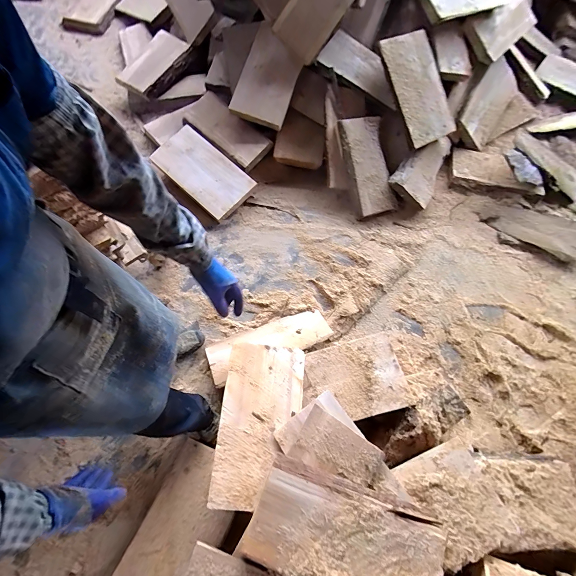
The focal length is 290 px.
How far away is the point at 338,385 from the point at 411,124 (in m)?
1.24

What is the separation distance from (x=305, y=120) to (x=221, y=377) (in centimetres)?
131.4

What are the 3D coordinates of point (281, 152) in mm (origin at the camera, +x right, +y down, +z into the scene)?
(-33, -728, 1557)

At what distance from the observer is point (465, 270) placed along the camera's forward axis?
4.535 ft

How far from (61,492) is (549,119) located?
7.629 ft

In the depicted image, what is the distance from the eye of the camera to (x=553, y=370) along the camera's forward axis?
1.20 metres

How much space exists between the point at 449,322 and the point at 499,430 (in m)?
0.45

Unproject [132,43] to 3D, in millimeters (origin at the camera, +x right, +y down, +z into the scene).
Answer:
(-979, -1544, 1833)

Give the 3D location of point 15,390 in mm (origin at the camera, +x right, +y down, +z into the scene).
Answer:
(-340, 127, 362)

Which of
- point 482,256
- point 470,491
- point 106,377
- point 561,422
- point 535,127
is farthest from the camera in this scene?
point 535,127

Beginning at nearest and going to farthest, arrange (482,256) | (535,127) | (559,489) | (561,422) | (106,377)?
1. (106,377)
2. (559,489)
3. (561,422)
4. (482,256)
5. (535,127)

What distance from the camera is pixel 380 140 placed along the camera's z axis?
4.816ft

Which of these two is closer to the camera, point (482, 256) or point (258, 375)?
point (258, 375)

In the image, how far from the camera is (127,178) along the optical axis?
1.281 ft

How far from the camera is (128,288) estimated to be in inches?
23.63

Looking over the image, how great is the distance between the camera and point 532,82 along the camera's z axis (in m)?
1.39

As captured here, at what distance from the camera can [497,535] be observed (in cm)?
80.0

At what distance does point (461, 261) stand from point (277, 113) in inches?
46.85

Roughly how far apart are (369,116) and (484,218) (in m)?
0.76

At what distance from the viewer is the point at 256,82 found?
4.967 ft

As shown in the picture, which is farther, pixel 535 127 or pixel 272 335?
pixel 535 127

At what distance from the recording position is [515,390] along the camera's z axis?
117.4cm

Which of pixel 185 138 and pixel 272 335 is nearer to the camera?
pixel 272 335
